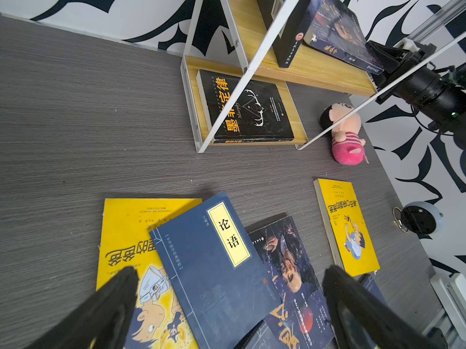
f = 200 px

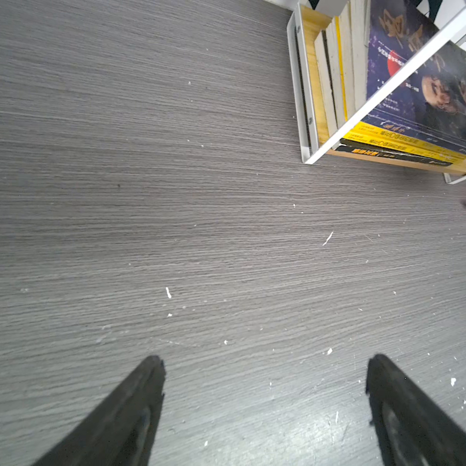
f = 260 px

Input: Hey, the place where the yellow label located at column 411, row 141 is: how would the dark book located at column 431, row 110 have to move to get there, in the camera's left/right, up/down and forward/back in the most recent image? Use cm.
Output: left 2.4, down 3.4 and forward 0.1
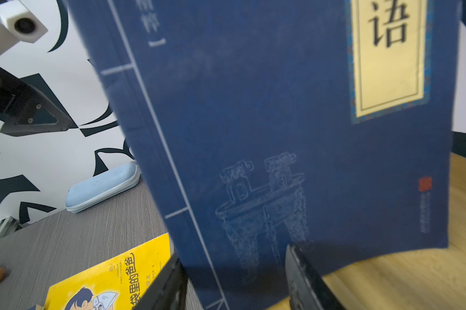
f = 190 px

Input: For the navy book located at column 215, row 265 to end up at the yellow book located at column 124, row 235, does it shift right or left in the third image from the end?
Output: left
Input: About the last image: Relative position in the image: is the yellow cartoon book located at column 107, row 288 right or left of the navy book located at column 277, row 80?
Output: left
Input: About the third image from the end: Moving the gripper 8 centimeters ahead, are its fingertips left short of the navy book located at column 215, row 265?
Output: Yep
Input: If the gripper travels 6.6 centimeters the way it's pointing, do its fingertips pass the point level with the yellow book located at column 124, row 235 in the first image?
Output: Nope
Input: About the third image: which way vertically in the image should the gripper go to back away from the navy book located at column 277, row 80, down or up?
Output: down
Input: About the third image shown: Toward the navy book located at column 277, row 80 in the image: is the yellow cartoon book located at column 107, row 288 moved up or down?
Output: up
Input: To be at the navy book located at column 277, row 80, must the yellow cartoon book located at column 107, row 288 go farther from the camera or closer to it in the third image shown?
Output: closer
